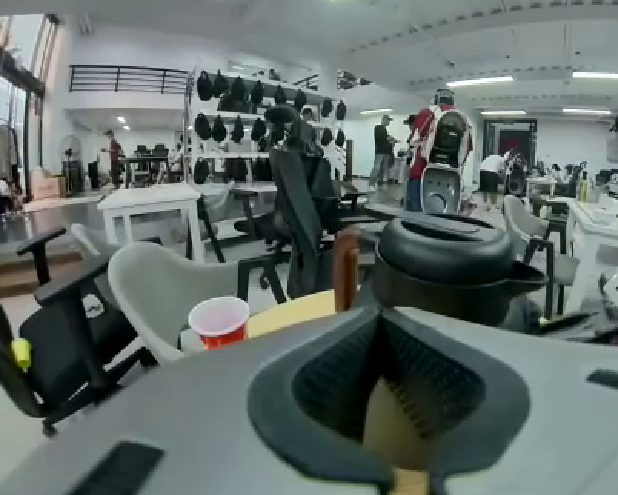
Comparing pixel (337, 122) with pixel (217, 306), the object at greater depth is pixel (337, 122).
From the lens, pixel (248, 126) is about 2.42 m away.
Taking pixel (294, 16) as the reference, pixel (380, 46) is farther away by 0.47 m.
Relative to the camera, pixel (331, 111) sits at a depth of 2.83 m.
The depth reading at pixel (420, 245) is 0.12 m.
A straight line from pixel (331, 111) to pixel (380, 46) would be 1.48 m long.
